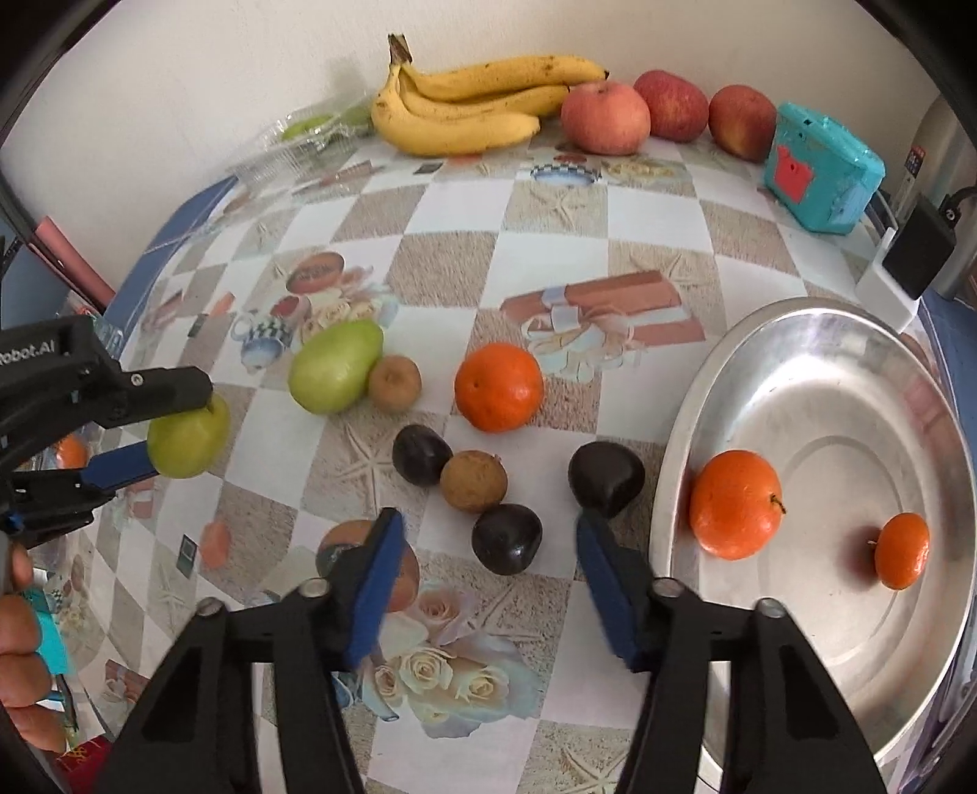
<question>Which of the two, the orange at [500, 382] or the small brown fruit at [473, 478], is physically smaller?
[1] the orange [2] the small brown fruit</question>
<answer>[2]</answer>
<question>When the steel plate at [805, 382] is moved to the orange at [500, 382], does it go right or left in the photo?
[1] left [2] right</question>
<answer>[1]</answer>
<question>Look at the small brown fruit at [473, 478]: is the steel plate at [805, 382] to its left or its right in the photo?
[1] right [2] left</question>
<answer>[1]</answer>
